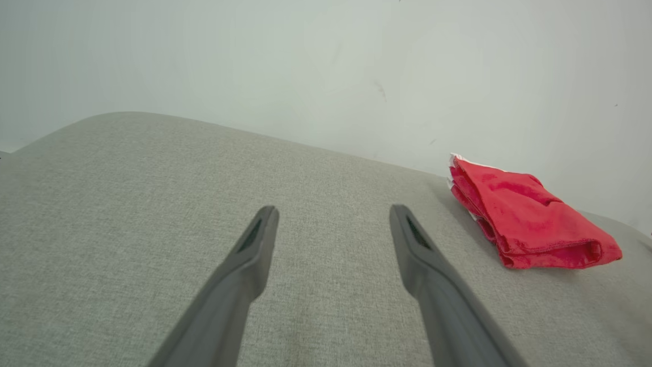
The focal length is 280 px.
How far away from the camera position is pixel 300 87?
56.5 cm

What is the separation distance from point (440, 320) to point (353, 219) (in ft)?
0.71

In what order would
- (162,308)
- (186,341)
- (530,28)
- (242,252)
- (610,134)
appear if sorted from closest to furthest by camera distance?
(186,341) < (242,252) < (162,308) < (530,28) < (610,134)

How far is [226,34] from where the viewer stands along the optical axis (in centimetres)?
51.8

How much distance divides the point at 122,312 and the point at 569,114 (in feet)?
2.72

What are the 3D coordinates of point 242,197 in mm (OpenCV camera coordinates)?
(-81, 13, 271)

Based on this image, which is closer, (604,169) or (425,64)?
(425,64)

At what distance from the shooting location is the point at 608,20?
50.3 cm

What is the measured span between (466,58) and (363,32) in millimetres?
215

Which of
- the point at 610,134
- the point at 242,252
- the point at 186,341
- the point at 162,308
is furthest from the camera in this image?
the point at 610,134

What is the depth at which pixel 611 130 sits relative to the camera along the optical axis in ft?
2.03

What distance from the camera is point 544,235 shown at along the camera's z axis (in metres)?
0.27

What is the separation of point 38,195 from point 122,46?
448 mm

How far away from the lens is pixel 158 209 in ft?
0.78

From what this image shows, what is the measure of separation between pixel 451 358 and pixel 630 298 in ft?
1.31

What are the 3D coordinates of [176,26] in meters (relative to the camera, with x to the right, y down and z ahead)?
(-0.287, -0.300, 0.513)

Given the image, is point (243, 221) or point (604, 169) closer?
point (243, 221)

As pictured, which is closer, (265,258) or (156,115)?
(265,258)

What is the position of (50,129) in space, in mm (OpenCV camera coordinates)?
(-647, -126, 620)

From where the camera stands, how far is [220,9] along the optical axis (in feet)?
1.63

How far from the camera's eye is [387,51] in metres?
0.53

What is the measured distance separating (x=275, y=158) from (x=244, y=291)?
0.29 m

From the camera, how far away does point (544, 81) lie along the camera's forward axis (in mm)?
564
